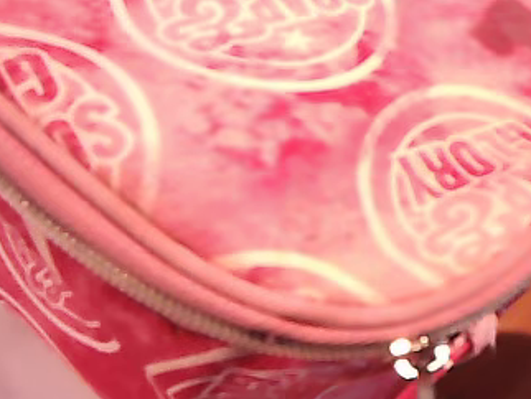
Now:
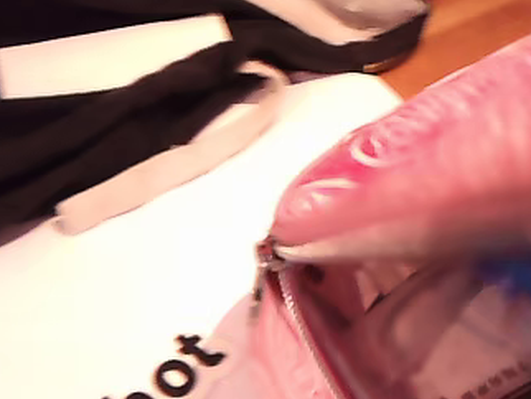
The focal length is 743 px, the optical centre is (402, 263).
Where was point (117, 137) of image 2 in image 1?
out of view
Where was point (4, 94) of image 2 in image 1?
out of view
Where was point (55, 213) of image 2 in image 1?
out of view
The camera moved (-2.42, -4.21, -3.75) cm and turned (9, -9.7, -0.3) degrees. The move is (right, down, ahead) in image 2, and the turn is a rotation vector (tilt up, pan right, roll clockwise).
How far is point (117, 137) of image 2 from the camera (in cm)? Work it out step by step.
In image 1: out of view, so can't triangulate
Depth ≈ 30.3 cm
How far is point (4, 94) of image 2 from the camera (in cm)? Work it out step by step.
In image 1: out of view, so can't triangulate
Depth ≈ 31.0 cm
